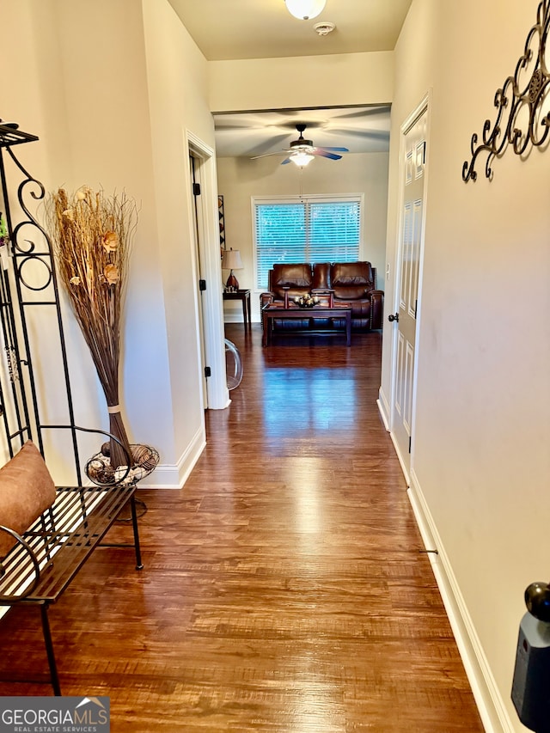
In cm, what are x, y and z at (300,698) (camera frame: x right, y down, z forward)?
(8, 110, 158)

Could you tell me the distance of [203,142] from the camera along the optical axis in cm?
346

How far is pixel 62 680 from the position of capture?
5.44 feet

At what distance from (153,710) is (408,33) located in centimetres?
358

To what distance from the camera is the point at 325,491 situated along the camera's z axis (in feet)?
9.51

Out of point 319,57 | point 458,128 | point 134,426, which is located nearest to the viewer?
point 458,128

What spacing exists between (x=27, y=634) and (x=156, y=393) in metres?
1.34

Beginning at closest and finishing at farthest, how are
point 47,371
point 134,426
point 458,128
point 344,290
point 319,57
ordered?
point 458,128, point 47,371, point 134,426, point 319,57, point 344,290

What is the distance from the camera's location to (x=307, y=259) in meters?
8.62

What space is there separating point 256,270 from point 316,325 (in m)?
1.89

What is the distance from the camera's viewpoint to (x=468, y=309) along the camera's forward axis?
171 cm

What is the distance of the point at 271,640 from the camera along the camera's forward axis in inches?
71.3

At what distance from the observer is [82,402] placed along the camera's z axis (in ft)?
8.86

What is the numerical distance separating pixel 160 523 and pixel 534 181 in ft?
7.60

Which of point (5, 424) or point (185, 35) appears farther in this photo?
point (185, 35)

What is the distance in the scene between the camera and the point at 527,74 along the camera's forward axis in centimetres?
124

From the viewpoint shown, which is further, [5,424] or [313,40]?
[313,40]

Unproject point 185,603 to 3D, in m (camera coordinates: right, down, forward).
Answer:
(-0.38, 1.00, 2.01)

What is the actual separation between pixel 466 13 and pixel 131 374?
2.32 metres

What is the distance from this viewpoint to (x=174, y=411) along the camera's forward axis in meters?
2.90

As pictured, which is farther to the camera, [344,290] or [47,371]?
[344,290]

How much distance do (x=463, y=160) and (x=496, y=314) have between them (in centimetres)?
75

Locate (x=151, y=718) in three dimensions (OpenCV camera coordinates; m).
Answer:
(-0.39, 1.13, 1.52)
